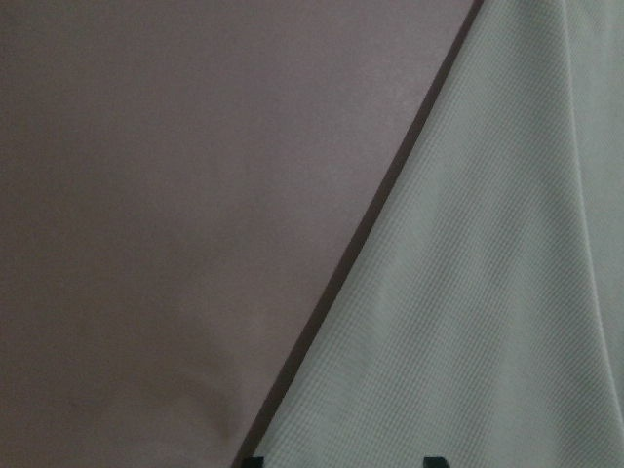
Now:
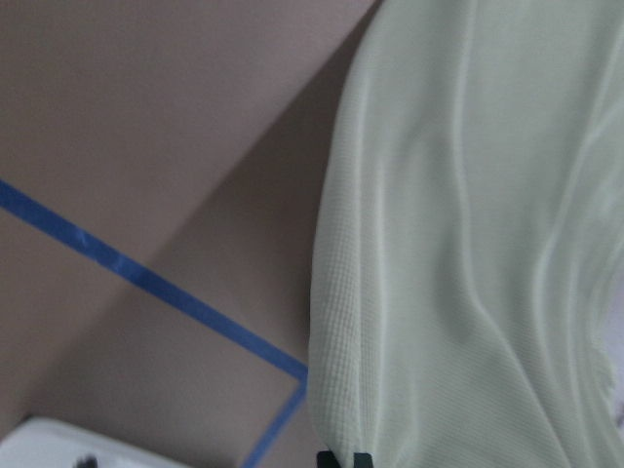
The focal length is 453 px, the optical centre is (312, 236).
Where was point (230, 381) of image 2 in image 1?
out of view
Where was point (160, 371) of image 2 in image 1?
out of view
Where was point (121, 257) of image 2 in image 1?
out of view
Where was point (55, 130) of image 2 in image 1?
out of view
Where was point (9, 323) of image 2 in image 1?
out of view
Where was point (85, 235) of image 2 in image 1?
out of view
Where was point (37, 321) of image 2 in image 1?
out of view
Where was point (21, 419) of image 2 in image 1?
out of view
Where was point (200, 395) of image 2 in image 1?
out of view
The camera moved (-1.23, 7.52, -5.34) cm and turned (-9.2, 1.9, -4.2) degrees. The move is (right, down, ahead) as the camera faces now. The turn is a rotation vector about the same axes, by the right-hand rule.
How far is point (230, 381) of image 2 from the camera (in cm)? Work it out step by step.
In image 1: out of view, so can't triangulate
Depth by eye ≈ 23.9 cm
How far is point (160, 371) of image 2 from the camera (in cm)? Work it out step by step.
In image 1: out of view, so can't triangulate
Depth by eye ≈ 22.1 cm
